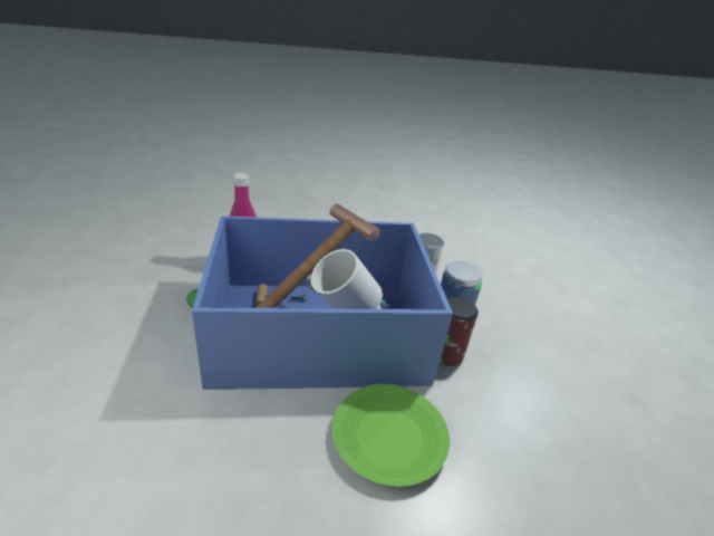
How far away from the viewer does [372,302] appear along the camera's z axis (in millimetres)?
789

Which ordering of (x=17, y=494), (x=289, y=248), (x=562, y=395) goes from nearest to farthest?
(x=17, y=494), (x=562, y=395), (x=289, y=248)

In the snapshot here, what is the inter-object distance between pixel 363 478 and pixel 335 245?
15.15 inches

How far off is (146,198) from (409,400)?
0.977m

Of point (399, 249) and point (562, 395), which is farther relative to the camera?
point (399, 249)

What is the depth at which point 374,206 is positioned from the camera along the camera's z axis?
55.44 inches

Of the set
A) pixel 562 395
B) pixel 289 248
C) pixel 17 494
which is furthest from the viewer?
pixel 289 248

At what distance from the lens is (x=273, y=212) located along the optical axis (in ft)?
4.292

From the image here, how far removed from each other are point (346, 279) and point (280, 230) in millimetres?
191

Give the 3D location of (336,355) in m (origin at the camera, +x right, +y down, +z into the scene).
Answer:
(-0.034, 0.145, 0.749)

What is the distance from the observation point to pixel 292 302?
974 millimetres

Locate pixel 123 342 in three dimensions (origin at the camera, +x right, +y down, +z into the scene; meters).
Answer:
(-0.430, 0.136, 0.834)

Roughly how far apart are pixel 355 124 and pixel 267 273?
131.3cm

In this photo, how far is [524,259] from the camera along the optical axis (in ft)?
4.016

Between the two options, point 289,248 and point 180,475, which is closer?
point 180,475

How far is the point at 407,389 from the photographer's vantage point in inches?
30.71

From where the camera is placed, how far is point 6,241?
3.482ft

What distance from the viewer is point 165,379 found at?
773 mm

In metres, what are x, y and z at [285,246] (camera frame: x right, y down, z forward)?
(-0.152, -0.046, 0.959)

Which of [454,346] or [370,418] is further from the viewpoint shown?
[454,346]

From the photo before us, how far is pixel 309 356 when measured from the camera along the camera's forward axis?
2.442 feet

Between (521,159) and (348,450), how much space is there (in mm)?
1607

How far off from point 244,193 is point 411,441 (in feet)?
1.907
